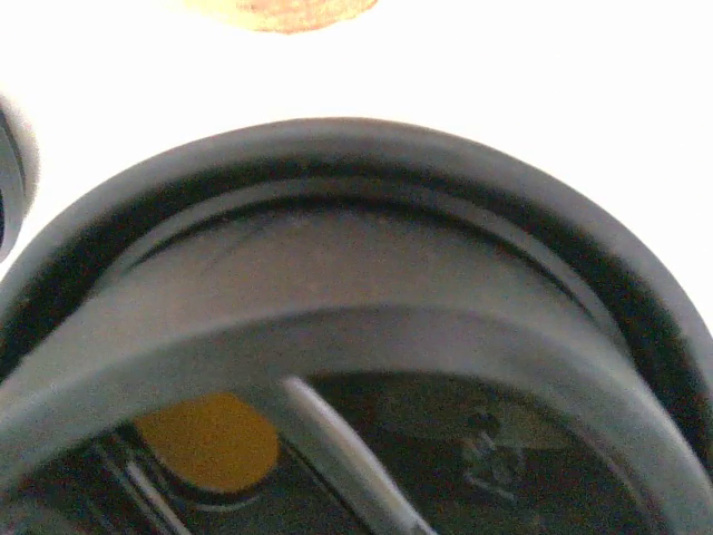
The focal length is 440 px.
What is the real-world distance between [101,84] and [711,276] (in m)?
0.216

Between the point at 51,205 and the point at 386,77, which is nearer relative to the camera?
the point at 386,77

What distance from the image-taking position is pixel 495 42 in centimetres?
13.1

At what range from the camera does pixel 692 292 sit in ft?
0.496

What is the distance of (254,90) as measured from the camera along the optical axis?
14.0 cm

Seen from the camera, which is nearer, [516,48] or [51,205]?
[516,48]

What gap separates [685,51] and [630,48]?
0.62 inches

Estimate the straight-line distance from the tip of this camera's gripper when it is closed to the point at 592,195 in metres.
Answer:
0.110

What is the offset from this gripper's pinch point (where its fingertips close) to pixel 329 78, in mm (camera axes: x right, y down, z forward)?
(-8, -95, 45)

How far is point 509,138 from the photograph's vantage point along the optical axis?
139 mm

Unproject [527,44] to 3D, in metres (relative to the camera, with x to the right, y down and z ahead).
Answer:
(0.053, -0.067, 0.130)

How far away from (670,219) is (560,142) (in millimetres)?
46

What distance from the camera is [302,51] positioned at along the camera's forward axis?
0.444 feet

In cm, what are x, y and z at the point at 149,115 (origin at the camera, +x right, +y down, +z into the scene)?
(-6.7, -5.1, 14.5)

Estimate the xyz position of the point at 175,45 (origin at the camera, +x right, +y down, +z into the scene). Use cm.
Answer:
(-5.6, -7.1, 13.7)

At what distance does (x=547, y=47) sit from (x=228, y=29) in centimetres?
9.7

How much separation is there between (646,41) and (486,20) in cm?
4.7

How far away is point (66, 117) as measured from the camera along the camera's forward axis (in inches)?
5.80

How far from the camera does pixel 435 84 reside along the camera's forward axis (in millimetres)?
136

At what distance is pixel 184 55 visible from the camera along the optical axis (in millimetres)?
138

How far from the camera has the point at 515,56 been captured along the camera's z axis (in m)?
0.131

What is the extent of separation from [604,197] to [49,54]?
18.7 cm

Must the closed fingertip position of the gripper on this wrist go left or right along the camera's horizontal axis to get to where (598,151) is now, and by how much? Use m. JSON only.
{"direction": "right", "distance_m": 0.077}
